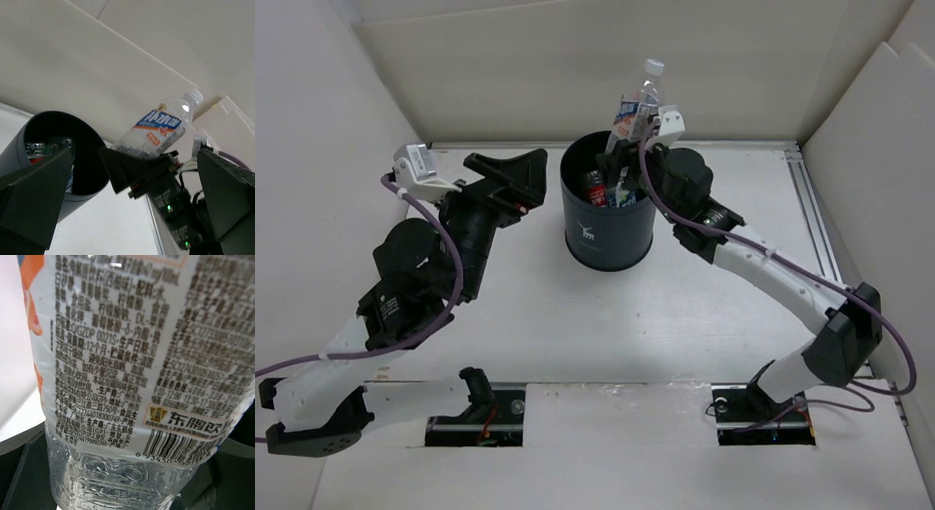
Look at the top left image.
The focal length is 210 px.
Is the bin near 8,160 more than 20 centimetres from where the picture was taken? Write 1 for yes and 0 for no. 1
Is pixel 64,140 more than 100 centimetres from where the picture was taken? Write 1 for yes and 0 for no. 0
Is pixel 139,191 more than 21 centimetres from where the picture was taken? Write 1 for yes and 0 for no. 1
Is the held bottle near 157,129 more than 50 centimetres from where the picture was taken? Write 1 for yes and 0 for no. 0
